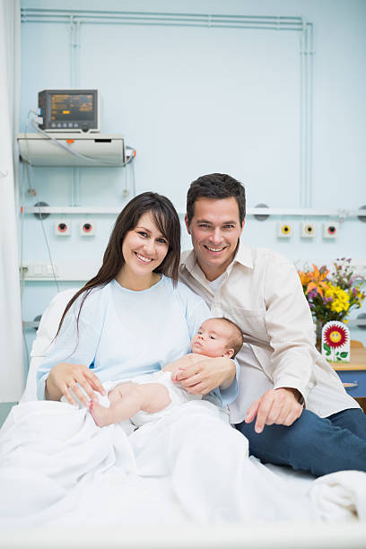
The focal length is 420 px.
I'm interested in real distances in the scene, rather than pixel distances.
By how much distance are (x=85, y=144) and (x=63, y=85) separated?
0.63 metres

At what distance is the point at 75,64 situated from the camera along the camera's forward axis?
9.20ft

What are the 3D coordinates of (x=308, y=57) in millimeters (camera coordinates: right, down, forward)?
(876, -1517, 2916)

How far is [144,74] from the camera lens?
2.85 metres

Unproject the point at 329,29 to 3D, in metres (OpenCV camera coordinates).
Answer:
(1.04, -1.73, 2.94)

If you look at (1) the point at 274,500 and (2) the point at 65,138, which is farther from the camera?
(2) the point at 65,138

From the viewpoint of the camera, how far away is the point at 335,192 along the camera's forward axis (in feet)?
9.75

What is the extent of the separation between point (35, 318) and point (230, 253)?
1.61m

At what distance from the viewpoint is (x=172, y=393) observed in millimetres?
1376

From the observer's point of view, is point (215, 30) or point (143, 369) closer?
point (143, 369)

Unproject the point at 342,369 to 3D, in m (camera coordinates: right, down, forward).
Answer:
(0.87, 0.52, 2.27)

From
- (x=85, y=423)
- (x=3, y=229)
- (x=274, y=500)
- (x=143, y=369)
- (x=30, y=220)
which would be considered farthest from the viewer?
(x=30, y=220)

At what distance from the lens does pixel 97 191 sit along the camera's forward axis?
111 inches

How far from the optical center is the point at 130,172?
9.35 ft

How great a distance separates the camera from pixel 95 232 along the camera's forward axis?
9.25ft

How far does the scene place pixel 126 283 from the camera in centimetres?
168

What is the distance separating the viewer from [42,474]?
0.99 m

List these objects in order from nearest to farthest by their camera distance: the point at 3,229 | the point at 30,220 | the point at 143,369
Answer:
1. the point at 143,369
2. the point at 3,229
3. the point at 30,220

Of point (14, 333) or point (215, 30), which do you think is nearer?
point (14, 333)

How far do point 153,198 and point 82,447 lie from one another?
0.90m

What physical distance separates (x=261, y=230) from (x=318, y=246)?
1.36ft

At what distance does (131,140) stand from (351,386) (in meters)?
2.08

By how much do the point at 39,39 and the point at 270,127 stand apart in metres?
1.67
